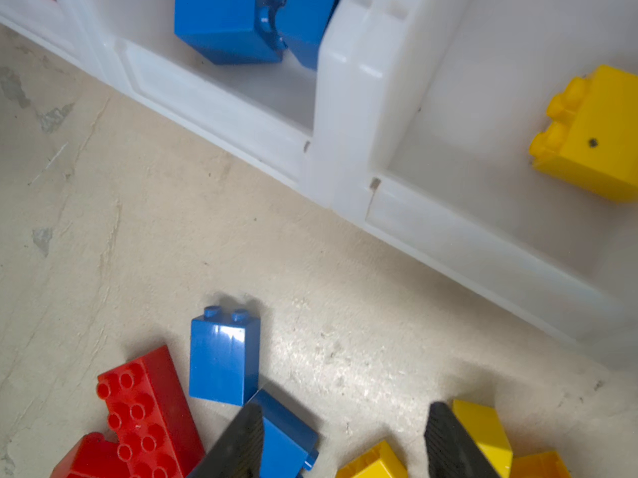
Which statement about distance from the camera is false: the red lego seen at (x=140, y=389) is nearer or the yellow lego seen at (x=620, y=142) is nearer?
A) the yellow lego is nearer
B) the red lego is nearer
B
To correct an aim that landed on the yellow lego seen at (x=620, y=142) when the red lego seen at (x=140, y=389) was the target, which way in the image should it move, right or left?
A) right
B) left
B
Pick the item nearer the photo's left edge: the yellow lego seen at (x=620, y=142) or the red lego seen at (x=140, y=389)?
A) the red lego
B) the yellow lego
A
Which direction should the yellow lego seen at (x=620, y=142) be pushed, toward the camera or away from the camera, so it ends up the same distance from the lens as the red lego seen at (x=140, y=389)?
A) toward the camera
B) away from the camera
B
